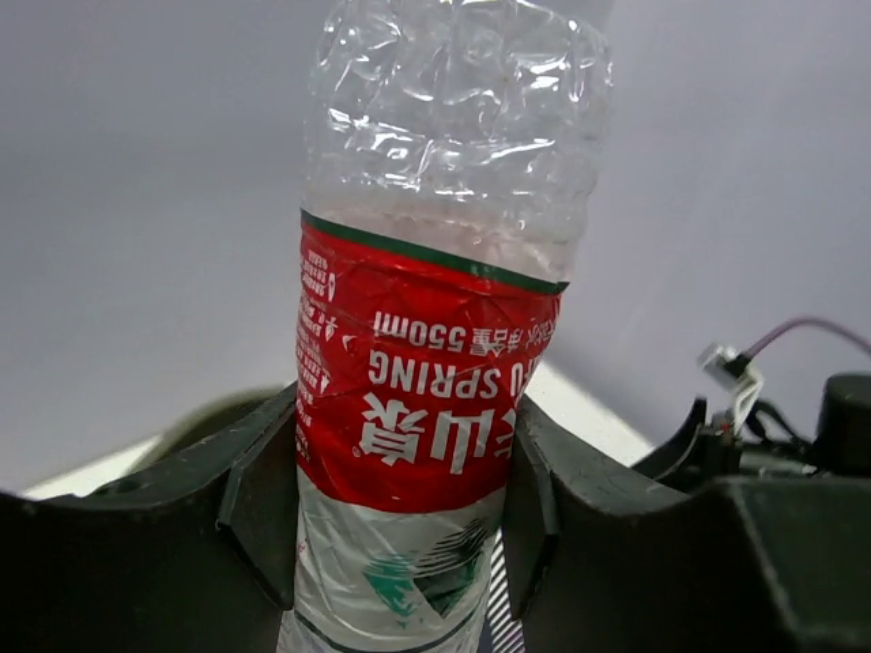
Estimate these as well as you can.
how much do we shift the wrist sideways to center the fingers on the label at pixel (x=436, y=367)
Use mm. right by 8
